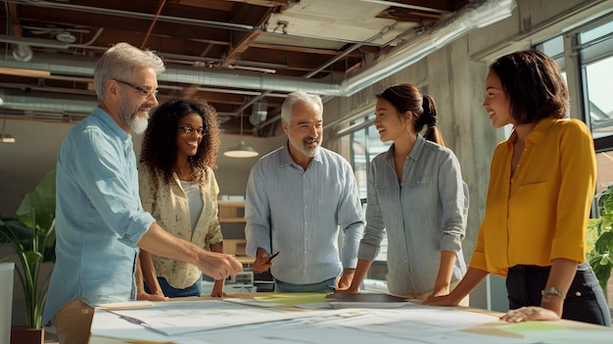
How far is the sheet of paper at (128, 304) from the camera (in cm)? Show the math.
Edge pixels: (95, 307), (154, 303)
Actual span ~ 15.9 cm
Span in pixels = sqrt((154 - 95)**2 + (307 - 303)**2) = 59 px
Focal length ~ 590 px
Depth = focal length * actual span / span in pixels = 590 * 15.9 / 59 = 159.0 cm
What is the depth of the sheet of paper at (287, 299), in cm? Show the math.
Edge pixels: (255, 300), (327, 298)
Actual span ~ 22.1 cm
Span in pixels = sqrt((327 - 255)**2 + (300 - 298)**2) = 72 px
Depth = focal length * actual span / span in pixels = 590 * 22.1 / 72 = 181.1 cm
